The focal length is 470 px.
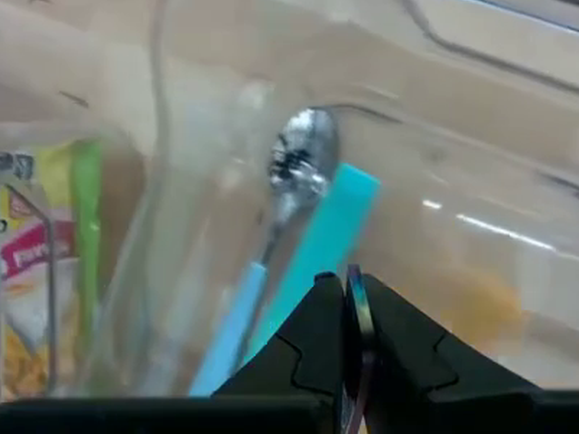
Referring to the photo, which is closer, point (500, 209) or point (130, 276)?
point (500, 209)

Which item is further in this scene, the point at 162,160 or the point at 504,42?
the point at 162,160

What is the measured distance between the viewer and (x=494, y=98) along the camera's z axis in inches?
7.61

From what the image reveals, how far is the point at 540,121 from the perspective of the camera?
190 mm

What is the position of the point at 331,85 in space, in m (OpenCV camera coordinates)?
(0.019, -0.058, 0.207)

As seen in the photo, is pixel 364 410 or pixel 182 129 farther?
pixel 182 129

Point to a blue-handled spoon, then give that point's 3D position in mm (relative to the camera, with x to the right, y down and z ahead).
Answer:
(286,208), at (-1, -4, 207)

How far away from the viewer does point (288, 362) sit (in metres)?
0.067

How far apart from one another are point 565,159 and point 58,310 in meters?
0.212

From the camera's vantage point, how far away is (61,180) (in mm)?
195

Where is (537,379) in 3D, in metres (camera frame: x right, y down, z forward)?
(0.104, 0.068, 0.190)

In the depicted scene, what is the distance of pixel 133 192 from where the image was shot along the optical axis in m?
0.225

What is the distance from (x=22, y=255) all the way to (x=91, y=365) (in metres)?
0.068

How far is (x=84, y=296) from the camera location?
188 mm

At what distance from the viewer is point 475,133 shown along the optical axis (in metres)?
0.195

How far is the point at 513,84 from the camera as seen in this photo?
0.192 meters

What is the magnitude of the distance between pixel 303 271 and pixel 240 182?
5.1cm

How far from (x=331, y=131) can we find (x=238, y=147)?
0.043m
